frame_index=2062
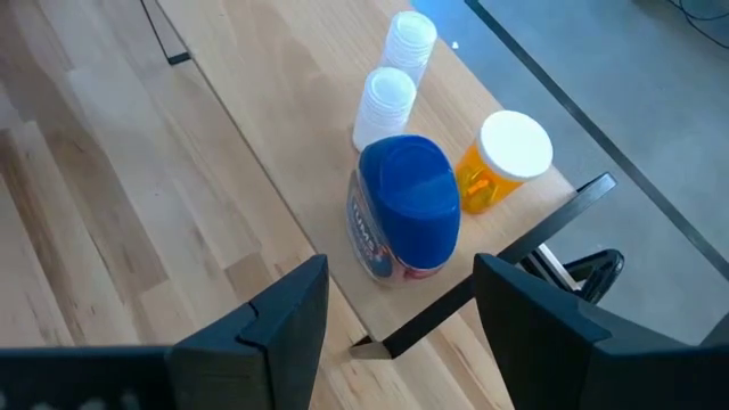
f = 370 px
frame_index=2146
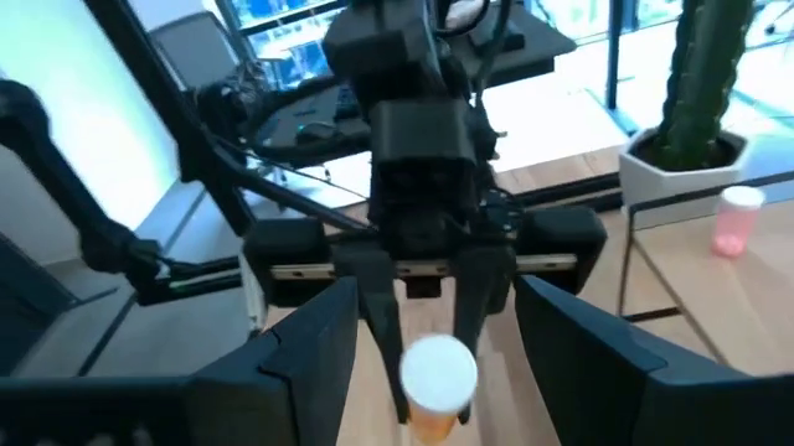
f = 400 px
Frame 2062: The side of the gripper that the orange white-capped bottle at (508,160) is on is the right.
